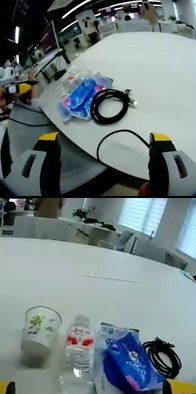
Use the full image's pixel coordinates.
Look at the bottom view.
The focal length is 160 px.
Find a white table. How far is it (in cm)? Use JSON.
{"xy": [69, 277], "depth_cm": 57.7}
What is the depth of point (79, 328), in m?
0.284
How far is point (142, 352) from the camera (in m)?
0.298
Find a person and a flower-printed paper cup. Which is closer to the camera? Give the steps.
Person: pixel (48, 198), depth ~ 210.7 cm
Flower-printed paper cup: pixel (41, 331), depth ~ 24.9 cm
Depths: 24.9 < 210.7
Closer: flower-printed paper cup
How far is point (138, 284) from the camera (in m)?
0.714
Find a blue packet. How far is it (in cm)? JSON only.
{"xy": [125, 367], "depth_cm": 26.7}
